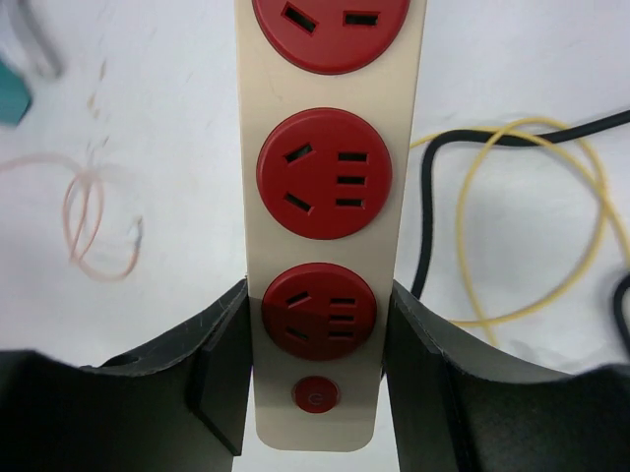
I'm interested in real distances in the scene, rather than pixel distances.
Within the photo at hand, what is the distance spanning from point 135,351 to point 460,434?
0.209 ft

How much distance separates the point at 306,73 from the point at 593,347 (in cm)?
25.2

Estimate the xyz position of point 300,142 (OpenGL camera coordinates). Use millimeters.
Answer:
(-6, 25, -97)

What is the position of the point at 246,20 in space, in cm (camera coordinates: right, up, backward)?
(-1.8, 5.2, -9.0)

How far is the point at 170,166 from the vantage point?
0.348m

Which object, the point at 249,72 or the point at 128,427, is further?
the point at 249,72

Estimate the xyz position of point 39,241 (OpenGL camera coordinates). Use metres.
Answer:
(-0.313, 0.001, -0.423)

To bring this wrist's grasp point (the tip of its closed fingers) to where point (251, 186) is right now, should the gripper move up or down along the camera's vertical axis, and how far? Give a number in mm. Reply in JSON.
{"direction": "up", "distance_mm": 33}

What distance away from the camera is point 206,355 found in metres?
0.079

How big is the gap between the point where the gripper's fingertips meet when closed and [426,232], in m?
0.146

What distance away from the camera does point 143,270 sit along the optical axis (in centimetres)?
37.1

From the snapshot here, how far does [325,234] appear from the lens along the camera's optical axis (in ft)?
0.353

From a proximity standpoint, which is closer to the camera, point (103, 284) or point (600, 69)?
point (600, 69)

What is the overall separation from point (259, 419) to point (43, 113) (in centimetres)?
42.6

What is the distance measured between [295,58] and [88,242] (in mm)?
388

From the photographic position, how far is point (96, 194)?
0.385 m

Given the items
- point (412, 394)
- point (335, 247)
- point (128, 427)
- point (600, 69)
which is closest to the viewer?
point (128, 427)

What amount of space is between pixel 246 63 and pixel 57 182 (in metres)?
0.406

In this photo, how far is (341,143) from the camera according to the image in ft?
0.320

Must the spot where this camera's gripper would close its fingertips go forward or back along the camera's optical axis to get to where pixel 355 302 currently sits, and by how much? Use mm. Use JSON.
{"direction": "back", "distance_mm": 32}

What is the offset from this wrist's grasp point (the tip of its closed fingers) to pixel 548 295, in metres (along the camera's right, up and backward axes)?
(0.147, -0.017, -0.099)

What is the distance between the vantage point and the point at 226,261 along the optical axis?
33.5 cm

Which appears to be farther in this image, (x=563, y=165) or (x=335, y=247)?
(x=563, y=165)

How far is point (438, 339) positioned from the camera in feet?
0.287

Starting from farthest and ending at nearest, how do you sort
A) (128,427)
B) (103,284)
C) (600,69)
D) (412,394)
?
(103,284) > (600,69) > (412,394) > (128,427)

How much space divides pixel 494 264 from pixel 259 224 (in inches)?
7.85

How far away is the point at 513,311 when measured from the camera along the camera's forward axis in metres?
0.257
